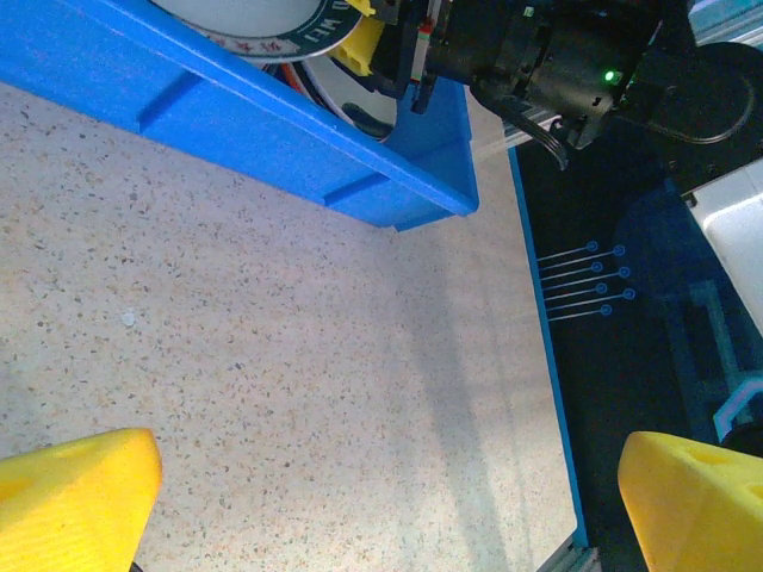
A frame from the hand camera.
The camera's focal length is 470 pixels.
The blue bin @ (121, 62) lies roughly 21.5 cm from the fingertips.
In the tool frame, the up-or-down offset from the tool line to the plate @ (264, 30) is 8.3 cm up.
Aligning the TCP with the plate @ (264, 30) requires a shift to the left.
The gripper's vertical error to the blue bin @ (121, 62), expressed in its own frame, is 6.8 cm up.
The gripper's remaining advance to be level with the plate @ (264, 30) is 23.5 cm.
